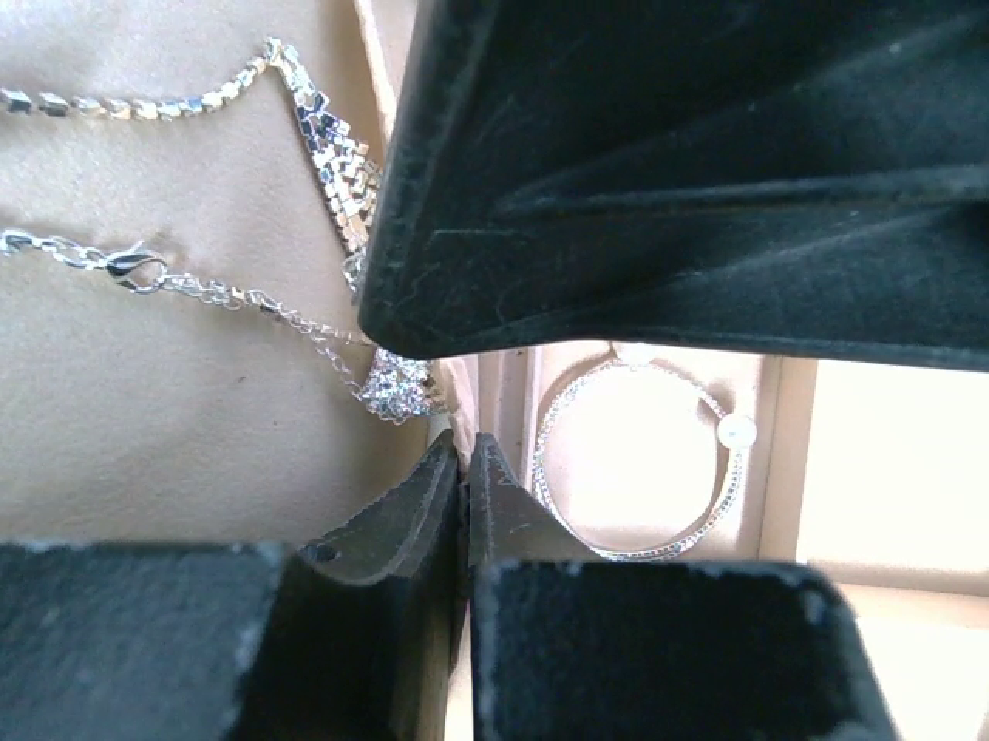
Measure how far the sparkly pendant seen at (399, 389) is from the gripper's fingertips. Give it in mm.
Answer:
31 mm
